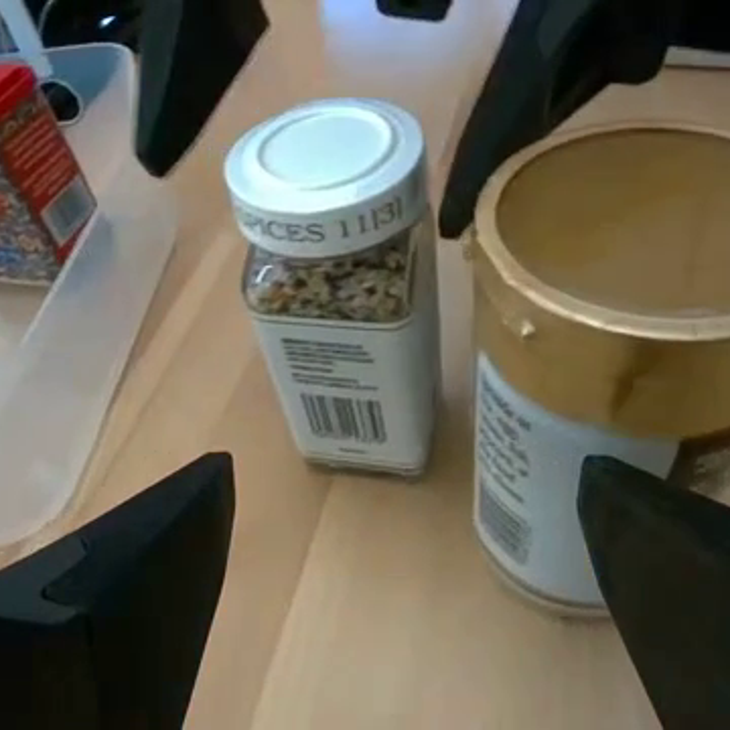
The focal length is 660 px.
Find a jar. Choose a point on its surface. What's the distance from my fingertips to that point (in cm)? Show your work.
Where the fingertips would meet: at (391, 487), depth ≈ 11.0 cm
Jar: at (335, 284), depth ≈ 14.6 cm
Forward = object depth − fingertip depth = 14.6 − 11.0 = 3.6 cm
Right of the fingertips ≈ -0.9 cm
Down from the fingertips ≈ -3.8 cm
Straight-line distance = √(forward² + right² + down²) = √(3.6² + (-0.9)² + (-3.8)²) = 5.3 cm
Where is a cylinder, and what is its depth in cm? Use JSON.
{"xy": [651, 347], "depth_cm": 9.4}
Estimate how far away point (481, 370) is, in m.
0.127
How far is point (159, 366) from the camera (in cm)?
25.8
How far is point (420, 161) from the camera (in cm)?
13.8
